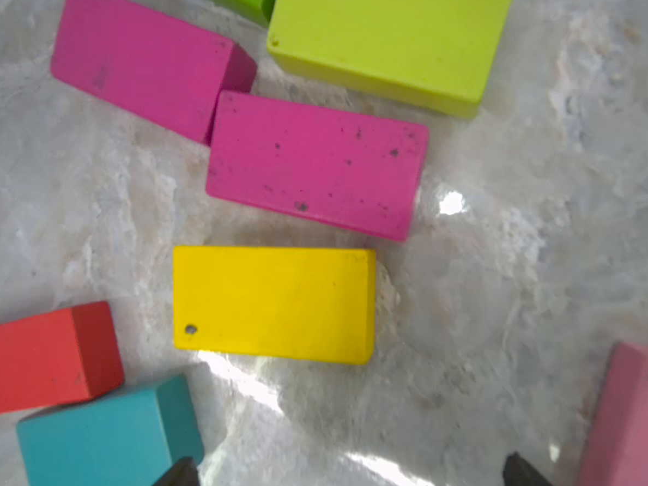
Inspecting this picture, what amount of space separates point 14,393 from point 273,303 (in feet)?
0.336

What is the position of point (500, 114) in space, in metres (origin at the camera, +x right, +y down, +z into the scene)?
(0.050, -0.034, 0.103)

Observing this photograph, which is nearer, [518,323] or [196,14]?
[518,323]

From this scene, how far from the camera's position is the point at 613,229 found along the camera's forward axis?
0.309 feet

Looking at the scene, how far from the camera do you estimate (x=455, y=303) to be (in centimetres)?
10.6

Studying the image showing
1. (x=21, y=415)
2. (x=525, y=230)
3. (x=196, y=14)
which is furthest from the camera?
(x=21, y=415)

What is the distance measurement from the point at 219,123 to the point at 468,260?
81mm

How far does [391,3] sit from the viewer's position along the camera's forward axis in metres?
0.097

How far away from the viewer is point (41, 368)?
13.2 centimetres

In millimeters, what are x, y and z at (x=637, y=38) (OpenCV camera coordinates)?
(83, -50, 93)

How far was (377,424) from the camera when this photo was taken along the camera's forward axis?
0.113 meters

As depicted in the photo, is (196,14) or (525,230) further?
(196,14)

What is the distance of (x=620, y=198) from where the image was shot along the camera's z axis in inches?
3.69

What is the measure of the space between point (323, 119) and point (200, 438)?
110 mm

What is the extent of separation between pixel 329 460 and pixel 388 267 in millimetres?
63

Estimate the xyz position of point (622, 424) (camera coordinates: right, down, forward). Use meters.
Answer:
(0.074, 0.042, 0.081)

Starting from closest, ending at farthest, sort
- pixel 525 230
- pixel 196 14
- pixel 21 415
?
pixel 525 230, pixel 196 14, pixel 21 415

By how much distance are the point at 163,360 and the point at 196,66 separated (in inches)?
3.64

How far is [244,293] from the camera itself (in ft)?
0.362

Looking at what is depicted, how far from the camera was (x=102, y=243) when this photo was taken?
0.468 feet

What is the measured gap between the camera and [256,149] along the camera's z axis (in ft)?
0.355

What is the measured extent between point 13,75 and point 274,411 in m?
0.152
